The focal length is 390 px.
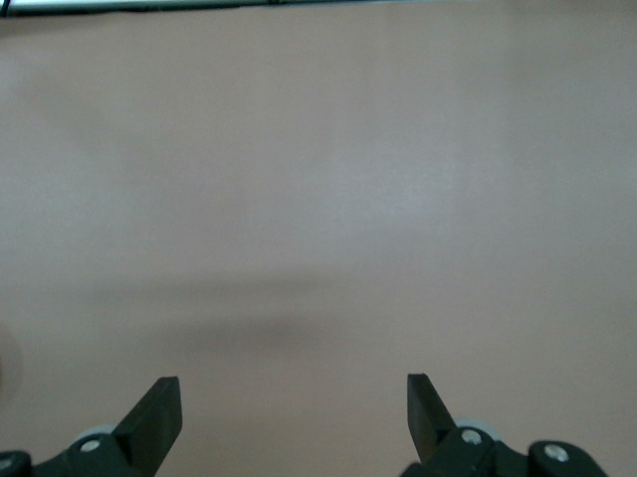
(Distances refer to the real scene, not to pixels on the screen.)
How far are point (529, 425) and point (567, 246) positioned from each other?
29.5 centimetres

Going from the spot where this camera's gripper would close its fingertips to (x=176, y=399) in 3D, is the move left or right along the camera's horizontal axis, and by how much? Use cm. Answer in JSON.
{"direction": "left", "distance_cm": 4.6}

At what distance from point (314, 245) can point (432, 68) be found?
0.34 metres

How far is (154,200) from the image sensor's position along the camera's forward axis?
629 mm

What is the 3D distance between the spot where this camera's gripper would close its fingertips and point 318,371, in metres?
0.49

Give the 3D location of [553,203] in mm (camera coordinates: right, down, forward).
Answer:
(370, -59, 607)

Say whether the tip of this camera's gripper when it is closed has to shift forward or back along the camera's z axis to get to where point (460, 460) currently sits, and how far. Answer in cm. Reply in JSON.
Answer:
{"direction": "back", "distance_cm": 6.9}

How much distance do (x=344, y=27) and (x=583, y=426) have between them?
29.44 inches

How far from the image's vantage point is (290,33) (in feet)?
2.02

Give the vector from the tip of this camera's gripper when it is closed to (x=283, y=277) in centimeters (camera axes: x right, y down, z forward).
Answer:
(-5.0, 0.1, 46.1)

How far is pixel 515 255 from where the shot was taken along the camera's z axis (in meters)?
0.61

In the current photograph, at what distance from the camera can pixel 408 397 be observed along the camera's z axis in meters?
0.15

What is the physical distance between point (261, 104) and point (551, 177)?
47.8 cm

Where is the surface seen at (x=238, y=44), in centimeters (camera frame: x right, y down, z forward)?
(-13.3, -31.7, 61.8)

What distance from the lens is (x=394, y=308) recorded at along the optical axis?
0.62m

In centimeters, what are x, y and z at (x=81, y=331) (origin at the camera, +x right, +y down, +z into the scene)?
(-40.1, 15.3, 63.7)

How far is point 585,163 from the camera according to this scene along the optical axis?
60.4cm

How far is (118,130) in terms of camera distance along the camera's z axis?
2.062 ft

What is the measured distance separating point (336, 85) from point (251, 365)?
47.3 cm

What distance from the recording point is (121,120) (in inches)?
24.72

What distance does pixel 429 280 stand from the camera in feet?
2.02

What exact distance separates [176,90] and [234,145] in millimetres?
131
